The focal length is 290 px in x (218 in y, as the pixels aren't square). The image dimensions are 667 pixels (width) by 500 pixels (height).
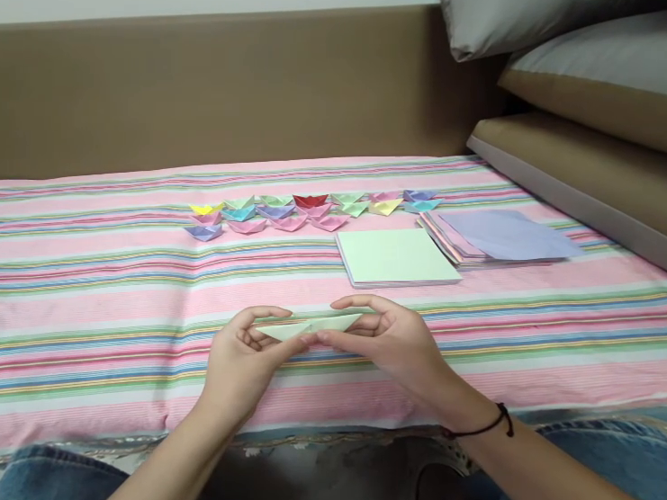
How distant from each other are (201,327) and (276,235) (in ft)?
0.738

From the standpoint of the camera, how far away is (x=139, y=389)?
0.269m

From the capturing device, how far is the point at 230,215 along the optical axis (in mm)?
504

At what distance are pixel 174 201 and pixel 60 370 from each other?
0.411m

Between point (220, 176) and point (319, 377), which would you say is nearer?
point (319, 377)

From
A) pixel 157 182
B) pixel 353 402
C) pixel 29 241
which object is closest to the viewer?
pixel 353 402

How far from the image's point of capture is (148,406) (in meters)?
0.261

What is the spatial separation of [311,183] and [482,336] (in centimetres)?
43.4

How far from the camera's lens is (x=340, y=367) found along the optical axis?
31.5cm

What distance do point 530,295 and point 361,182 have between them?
0.377 metres

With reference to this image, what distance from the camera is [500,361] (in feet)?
1.097

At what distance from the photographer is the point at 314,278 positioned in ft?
1.351

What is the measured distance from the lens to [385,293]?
0.411 metres

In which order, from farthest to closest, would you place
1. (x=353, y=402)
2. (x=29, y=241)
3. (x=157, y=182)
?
(x=157, y=182) → (x=29, y=241) → (x=353, y=402)

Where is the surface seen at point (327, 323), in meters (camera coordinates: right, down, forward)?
(-0.006, 0.087, 0.261)

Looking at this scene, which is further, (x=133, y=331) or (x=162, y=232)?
(x=162, y=232)

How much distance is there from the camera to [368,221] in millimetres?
542

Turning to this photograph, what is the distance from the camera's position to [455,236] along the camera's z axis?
0.471 meters

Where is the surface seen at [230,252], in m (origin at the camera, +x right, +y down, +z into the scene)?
(-0.162, 0.005, 0.434)

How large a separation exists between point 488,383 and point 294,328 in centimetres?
21.2

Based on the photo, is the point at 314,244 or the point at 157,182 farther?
the point at 157,182

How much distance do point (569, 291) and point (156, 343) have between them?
531 millimetres

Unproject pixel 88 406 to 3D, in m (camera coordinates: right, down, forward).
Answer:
(-0.246, 0.213, 0.244)
